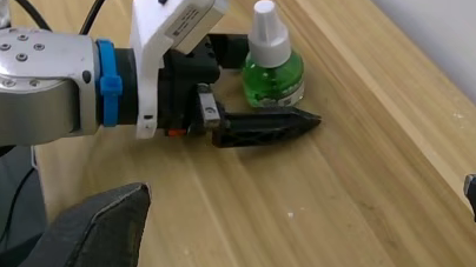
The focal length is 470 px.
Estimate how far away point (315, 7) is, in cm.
40.2
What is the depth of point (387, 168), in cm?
30.2
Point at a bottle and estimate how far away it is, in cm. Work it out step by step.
Location: (275, 69)
Edges: (249, 53), (296, 53)
Apparent size = 296 - 249 = 47 px
Physical size ≈ 3.4 cm
Depth = focal length · physical size / apparent size = 470 · 3.4 / 47 = 34.0 cm
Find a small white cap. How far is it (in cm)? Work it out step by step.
Location: (269, 35)
Edges: (269, 0), (269, 67)
Apparent size = 67 - 0 = 67 px
Physical size ≈ 4.5 cm
Depth = focal length · physical size / apparent size = 470 · 4.5 / 67 = 31.6 cm
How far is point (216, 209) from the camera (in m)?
0.296
